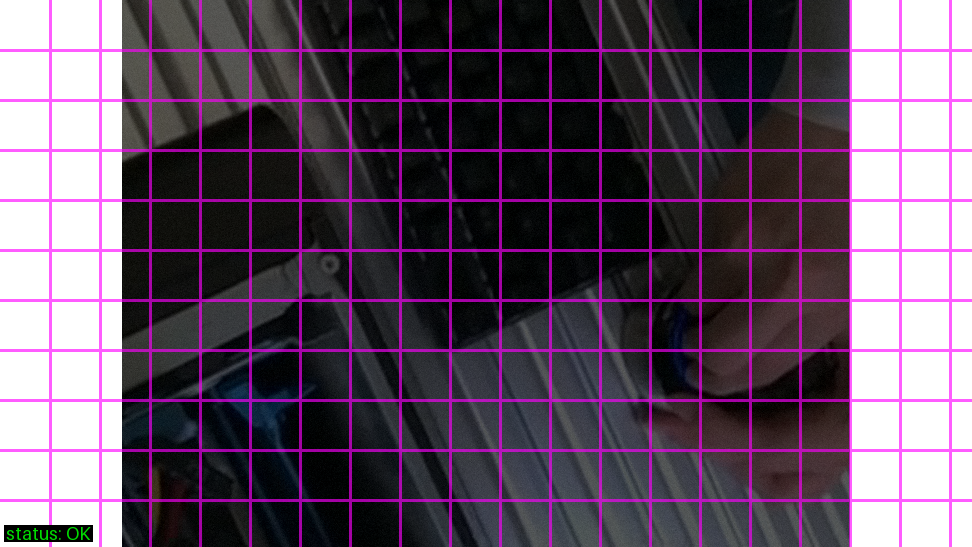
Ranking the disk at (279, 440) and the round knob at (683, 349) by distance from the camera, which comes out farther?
the round knob
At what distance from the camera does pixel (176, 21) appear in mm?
359 mm
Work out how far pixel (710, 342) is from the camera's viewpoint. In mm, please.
404 mm
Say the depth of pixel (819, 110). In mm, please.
385 mm
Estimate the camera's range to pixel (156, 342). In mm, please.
192 mm
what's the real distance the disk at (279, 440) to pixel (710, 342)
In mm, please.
225 mm
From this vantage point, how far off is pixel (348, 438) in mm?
260 mm
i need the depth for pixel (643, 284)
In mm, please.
455 mm
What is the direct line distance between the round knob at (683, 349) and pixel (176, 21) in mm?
270 mm
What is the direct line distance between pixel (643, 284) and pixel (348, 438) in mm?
231 mm
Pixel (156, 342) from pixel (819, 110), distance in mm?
298 mm
